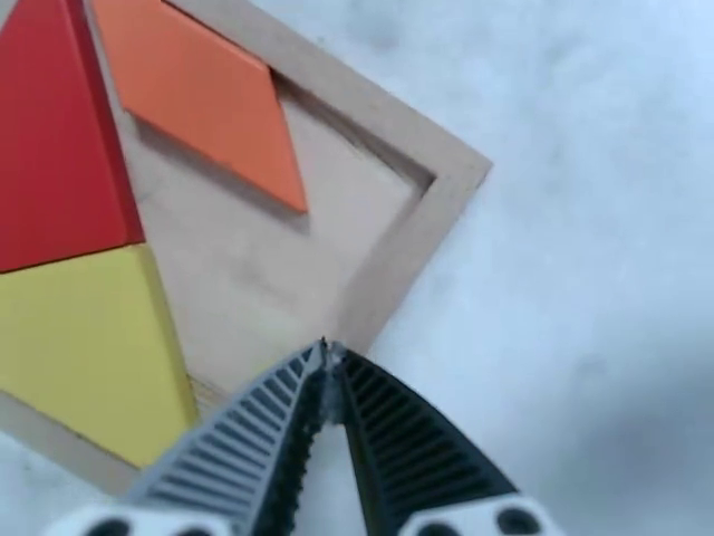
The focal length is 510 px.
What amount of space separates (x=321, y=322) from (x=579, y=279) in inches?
2.43

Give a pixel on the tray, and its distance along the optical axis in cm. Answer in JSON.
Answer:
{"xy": [441, 197], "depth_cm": 11.5}

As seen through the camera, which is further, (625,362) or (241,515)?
(625,362)

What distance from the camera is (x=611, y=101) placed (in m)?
0.112

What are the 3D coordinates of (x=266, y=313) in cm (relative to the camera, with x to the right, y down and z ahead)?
(-1.9, 1.2, 12.3)

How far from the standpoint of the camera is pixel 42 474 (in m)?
0.133

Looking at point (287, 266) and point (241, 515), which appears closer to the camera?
point (241, 515)

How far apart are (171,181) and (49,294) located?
39 millimetres

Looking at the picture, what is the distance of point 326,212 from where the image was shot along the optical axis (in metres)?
0.118

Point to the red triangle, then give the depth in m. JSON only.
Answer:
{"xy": [56, 134], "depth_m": 0.113}

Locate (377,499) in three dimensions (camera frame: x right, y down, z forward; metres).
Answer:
(0.006, 0.041, 0.087)

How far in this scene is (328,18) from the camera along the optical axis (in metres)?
0.109

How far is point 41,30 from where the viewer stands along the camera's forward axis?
0.356 ft

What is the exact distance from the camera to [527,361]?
124 mm

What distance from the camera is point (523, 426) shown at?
0.127 m

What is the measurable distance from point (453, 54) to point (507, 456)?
0.098 m

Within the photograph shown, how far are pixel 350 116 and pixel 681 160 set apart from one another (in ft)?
0.245

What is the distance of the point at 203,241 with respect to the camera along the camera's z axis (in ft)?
0.394

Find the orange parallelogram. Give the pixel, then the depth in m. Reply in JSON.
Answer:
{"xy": [205, 96], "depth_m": 0.111}
